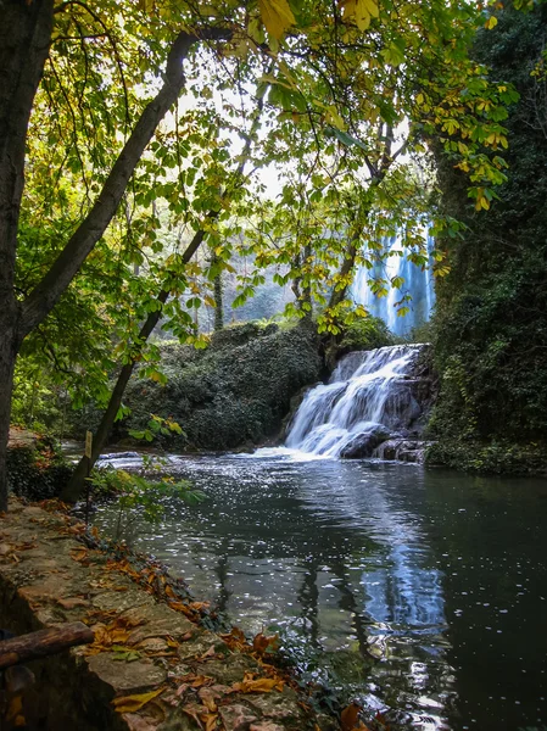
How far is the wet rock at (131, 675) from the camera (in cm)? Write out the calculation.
Edges: (87, 666), (165, 680)
True size ≈ 28.9 cm
Apparent size = sqrt((165 - 87)^2 + (680 - 666)^2) = 79 px
Focal length ≈ 510 px
Distance from the camera = focal length * true size / apparent size = 510 * 28.9 / 79 = 186.6 cm
